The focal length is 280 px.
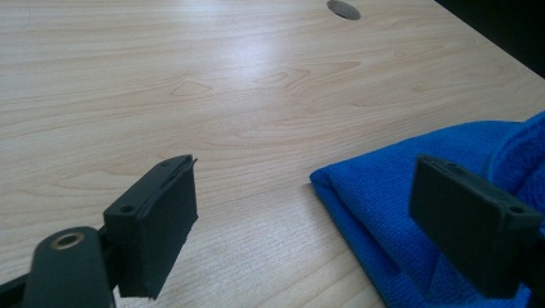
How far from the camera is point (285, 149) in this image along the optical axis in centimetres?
20.1

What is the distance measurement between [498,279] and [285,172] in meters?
0.134

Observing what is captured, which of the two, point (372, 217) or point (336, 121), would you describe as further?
point (336, 121)

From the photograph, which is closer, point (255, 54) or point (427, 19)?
point (255, 54)

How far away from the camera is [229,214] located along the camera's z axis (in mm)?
161

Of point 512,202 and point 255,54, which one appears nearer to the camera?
point 512,202

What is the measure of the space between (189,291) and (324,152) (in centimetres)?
12.9

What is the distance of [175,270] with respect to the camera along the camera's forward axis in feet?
0.449

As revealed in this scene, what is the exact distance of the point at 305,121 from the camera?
8.82 inches

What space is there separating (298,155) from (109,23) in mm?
194

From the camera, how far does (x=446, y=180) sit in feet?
0.256

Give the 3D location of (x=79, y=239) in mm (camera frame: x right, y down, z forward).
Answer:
(-41, 18, 58)

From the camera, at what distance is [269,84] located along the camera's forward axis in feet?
0.787

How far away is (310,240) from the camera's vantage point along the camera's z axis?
16.5cm

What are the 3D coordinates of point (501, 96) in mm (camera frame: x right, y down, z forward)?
(284, -71, 343)

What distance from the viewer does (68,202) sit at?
14.3 centimetres

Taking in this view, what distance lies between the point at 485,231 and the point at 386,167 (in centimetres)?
12.6

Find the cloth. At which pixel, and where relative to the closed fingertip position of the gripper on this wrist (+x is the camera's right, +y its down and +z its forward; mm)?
(391, 198), offset (61, 19, 53)
